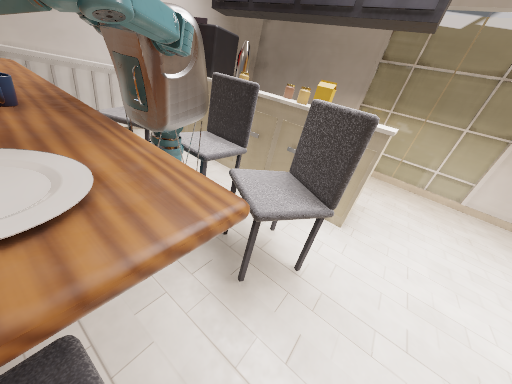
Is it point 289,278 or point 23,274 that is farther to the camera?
point 289,278

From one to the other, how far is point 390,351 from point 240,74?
237.4cm

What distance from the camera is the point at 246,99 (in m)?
1.473

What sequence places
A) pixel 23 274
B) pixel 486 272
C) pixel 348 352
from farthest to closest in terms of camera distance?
pixel 486 272, pixel 348 352, pixel 23 274

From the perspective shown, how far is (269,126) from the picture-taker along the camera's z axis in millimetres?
1957

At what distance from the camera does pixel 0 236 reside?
0.222 metres

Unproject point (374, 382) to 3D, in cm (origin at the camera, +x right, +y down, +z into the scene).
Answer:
(49.7, 79.9, 84.8)

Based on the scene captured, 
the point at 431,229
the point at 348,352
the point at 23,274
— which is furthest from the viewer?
the point at 431,229

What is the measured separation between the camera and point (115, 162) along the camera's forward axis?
0.445 metres

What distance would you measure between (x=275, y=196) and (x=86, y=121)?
0.780 metres

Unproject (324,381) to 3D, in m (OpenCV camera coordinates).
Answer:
(0.275, 0.761, 0.813)

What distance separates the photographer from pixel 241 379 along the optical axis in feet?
2.495

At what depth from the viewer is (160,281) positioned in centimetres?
102.1

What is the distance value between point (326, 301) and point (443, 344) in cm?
62.8

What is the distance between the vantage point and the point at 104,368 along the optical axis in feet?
2.309

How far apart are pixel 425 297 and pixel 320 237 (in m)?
0.742

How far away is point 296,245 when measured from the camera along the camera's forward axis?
1.491 metres

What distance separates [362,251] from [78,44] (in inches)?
132.60

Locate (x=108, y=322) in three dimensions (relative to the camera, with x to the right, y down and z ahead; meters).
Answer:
(-0.599, 0.530, 0.822)

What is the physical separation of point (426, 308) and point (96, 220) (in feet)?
5.715

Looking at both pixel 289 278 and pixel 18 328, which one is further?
pixel 289 278

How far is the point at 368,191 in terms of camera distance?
281.3 cm

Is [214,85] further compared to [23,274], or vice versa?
[214,85]
